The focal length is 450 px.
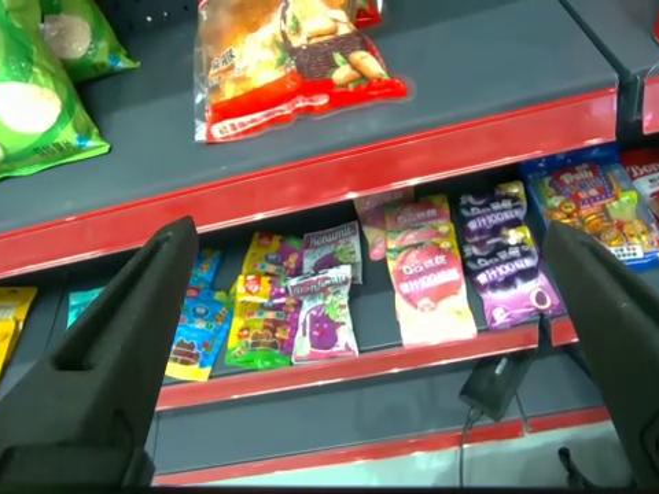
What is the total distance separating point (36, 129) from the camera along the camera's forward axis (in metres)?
0.412

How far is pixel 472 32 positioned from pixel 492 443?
872mm

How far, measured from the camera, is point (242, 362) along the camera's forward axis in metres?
0.707

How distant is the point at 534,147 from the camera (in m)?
0.345

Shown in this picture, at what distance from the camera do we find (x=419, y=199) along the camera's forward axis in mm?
810

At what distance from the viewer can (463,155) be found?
0.350 metres

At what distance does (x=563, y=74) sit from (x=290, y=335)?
21.00 inches

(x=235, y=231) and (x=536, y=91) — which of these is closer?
(x=536, y=91)

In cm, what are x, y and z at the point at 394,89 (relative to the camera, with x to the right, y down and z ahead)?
(5.5, -13.0, 37.2)

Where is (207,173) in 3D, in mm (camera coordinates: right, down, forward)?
(-99, -60, 373)

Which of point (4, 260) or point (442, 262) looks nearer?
point (4, 260)

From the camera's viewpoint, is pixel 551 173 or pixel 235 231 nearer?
pixel 551 173

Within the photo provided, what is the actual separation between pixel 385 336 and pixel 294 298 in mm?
164

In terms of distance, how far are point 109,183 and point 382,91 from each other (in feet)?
0.821

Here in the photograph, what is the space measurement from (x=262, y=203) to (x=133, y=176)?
0.121 m

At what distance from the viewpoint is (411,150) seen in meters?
0.349

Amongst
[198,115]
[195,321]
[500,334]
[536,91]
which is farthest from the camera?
[195,321]

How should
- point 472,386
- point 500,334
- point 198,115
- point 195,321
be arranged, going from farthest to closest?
point 472,386
point 195,321
point 500,334
point 198,115

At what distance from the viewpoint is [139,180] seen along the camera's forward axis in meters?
0.390

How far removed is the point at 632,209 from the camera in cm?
68.1

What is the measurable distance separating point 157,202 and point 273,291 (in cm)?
41.3

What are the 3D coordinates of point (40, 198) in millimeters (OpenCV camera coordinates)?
(-263, -44, 414)

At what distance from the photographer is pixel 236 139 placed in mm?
390
